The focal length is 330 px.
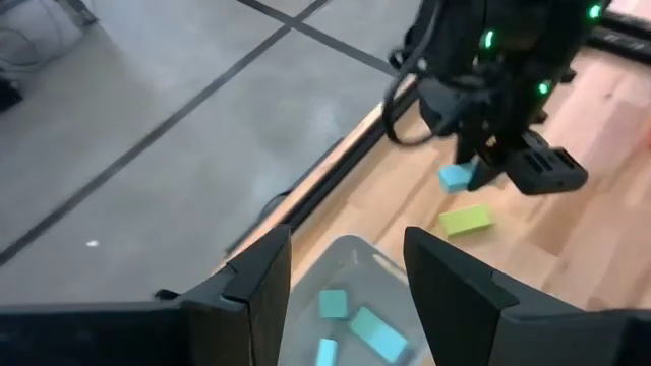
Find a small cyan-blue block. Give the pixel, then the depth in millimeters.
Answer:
(455, 178), 365 millimeters

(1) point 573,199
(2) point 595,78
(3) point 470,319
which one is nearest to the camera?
(3) point 470,319

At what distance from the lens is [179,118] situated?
1.795 m

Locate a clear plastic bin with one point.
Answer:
(350, 252)

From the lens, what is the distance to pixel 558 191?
0.261 meters

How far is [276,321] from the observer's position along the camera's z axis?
3.31 inches

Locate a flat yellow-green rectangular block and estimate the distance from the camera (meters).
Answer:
(467,220), 0.416 meters

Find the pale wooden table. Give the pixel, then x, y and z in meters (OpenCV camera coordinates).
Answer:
(570,203), at (0.316, 0.024, 0.425)

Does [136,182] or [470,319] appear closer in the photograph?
[470,319]

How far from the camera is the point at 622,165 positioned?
0.442m

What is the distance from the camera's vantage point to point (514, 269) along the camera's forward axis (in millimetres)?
394

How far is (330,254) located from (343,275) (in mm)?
60

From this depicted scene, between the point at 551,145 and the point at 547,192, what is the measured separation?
265 millimetres

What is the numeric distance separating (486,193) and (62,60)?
9.136 feet

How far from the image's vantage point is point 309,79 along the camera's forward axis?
1.805 m

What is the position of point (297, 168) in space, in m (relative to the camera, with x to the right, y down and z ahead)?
(-0.140, -0.081, 1.532)

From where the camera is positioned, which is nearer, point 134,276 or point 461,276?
point 461,276

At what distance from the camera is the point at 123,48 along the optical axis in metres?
2.173

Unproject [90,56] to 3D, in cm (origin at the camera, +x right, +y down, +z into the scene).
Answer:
(-158.5, -86.3, 217.1)

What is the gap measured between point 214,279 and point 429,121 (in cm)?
27.0

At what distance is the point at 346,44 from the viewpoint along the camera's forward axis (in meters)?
1.917
